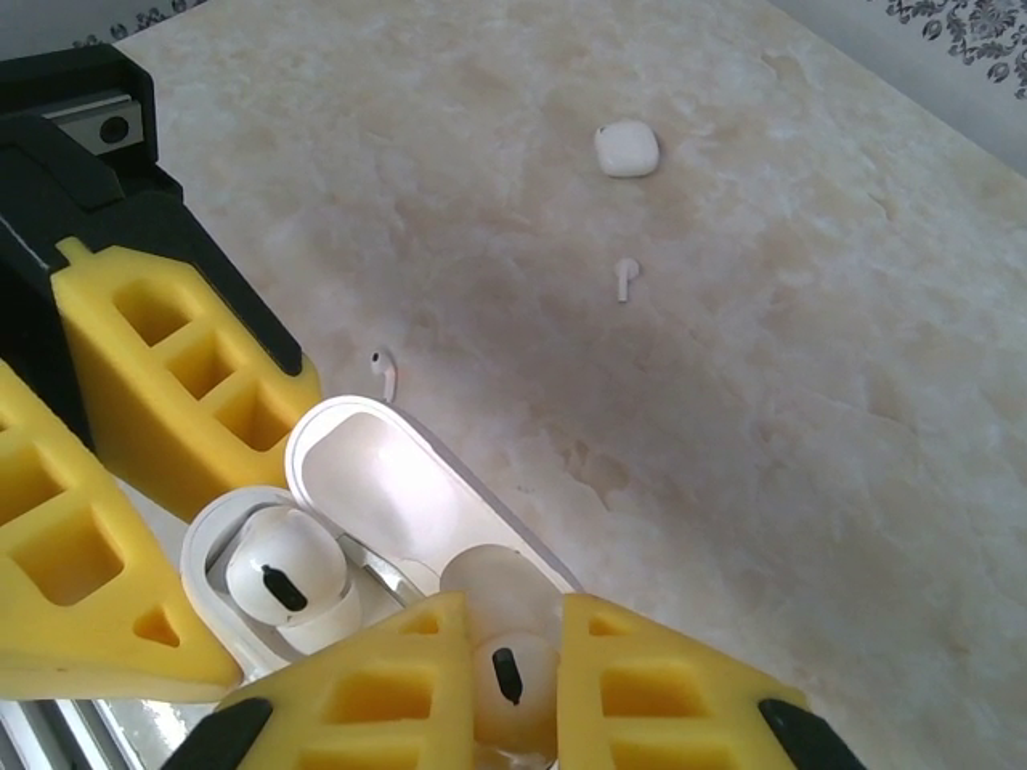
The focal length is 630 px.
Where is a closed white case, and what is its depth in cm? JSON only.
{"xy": [626, 149], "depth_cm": 45.9}
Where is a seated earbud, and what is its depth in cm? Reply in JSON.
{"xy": [286, 575], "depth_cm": 8.3}
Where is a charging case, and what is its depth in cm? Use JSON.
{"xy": [207, 546], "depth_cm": 9.0}
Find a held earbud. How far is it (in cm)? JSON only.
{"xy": [490, 586], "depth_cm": 8.9}
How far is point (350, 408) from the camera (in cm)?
9.4
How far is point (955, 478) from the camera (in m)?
0.386
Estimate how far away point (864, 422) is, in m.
0.399
